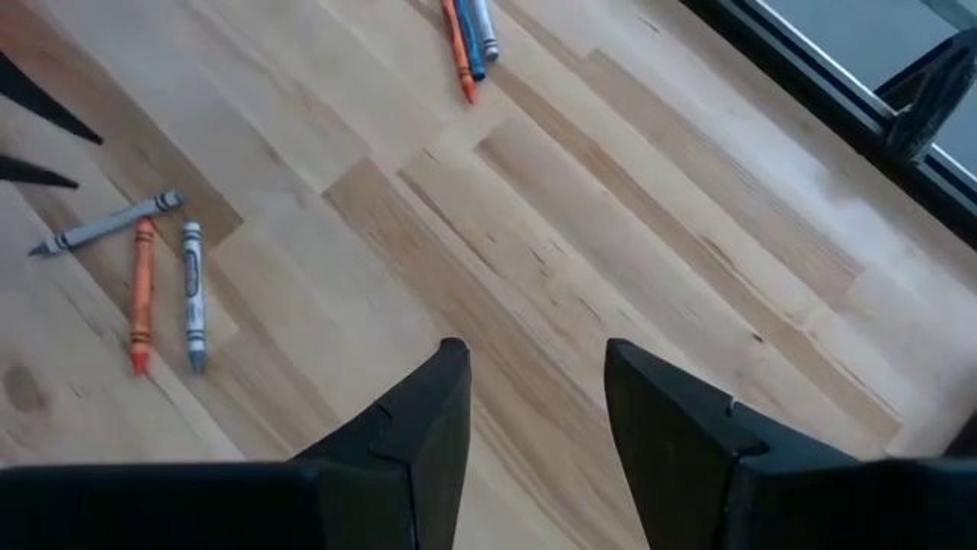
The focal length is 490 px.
Q1. To get the orange crayon at <141, 335> to the blue crayon at <469, 37>, which way does it have to go in the frame: down or up?
A1. up

Q2. Taking the blue crayon at <469, 37> as reference, does the orange crayon at <141, 335> lie to the right or left of it in the picture?
A2. left

Q3. Does the hand show up to the right of the grey-white crayon at <164, 200> in the frame? Return a boolean.
A3. true

